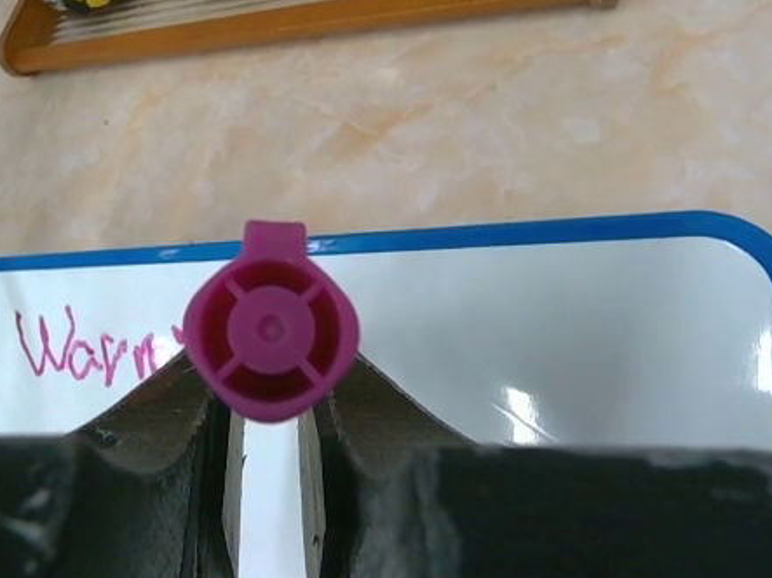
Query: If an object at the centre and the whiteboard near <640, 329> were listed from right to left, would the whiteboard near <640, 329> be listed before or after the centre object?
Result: before
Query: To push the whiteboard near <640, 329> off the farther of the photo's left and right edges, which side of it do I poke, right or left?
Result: right
